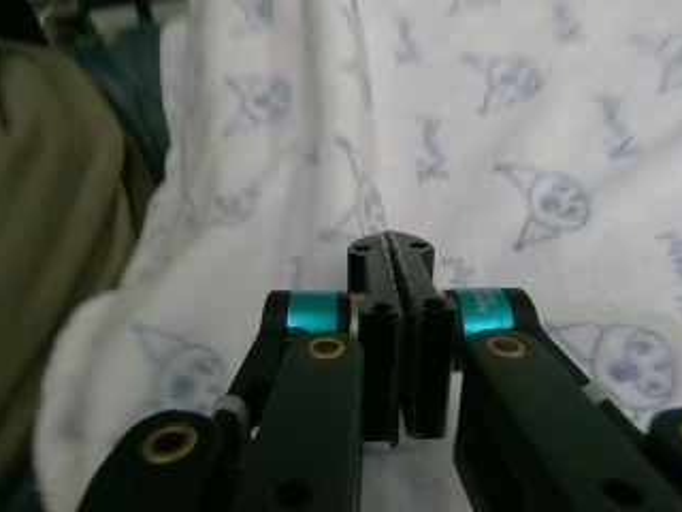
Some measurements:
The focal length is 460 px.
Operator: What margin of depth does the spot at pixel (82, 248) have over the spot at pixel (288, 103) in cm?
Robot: 3.8 centimeters
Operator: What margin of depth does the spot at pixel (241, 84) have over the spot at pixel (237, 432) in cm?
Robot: 11.6 centimeters
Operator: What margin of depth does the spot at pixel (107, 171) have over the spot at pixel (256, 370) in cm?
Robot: 16.8 centimeters
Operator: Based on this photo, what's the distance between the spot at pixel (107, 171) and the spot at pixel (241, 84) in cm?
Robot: 10.7 centimeters
